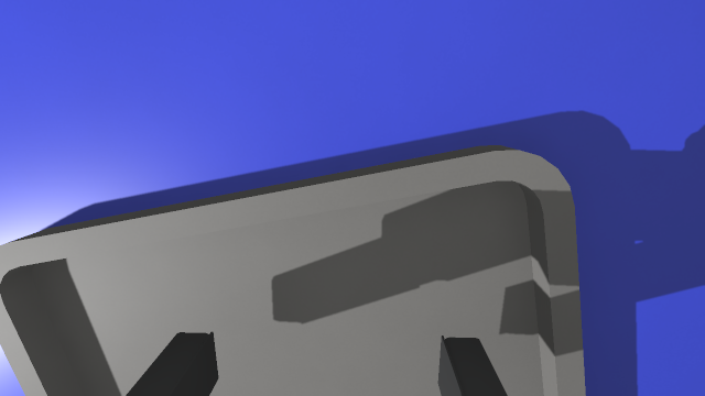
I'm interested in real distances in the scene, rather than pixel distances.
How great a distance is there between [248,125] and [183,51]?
0.091ft

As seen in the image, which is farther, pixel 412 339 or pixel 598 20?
pixel 412 339

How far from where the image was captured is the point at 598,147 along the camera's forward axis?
101mm

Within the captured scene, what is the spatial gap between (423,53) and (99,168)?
107 millimetres

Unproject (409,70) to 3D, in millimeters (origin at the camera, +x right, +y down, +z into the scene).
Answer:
(16, -36, 99)

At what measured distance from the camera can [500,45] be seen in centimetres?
9.6

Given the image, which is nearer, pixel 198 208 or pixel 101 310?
pixel 198 208

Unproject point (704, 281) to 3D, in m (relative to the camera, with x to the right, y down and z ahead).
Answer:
(0.110, 0.026, 0.108)

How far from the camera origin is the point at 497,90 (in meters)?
0.099

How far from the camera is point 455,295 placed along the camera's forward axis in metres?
0.111

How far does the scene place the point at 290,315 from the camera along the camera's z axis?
11.7 centimetres

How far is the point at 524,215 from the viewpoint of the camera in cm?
10.4

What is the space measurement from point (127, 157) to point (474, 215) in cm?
11.0

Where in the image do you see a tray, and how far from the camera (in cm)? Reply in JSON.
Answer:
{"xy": [313, 284], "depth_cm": 11.4}

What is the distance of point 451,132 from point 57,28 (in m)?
0.120

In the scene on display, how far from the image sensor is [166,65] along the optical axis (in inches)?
4.04

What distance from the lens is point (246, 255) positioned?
113mm
